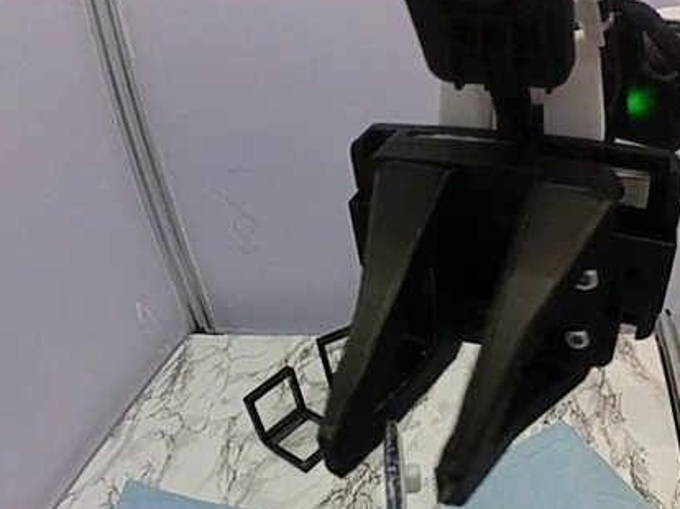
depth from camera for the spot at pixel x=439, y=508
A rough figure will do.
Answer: 19 in
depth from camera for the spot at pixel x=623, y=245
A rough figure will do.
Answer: 6 in
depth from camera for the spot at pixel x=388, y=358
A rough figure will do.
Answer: 5 in
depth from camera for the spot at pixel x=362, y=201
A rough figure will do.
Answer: 7 in
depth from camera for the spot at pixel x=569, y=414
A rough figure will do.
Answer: 22 in
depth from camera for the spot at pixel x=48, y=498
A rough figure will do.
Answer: 23 in
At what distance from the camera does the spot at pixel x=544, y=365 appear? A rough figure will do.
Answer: 6 in
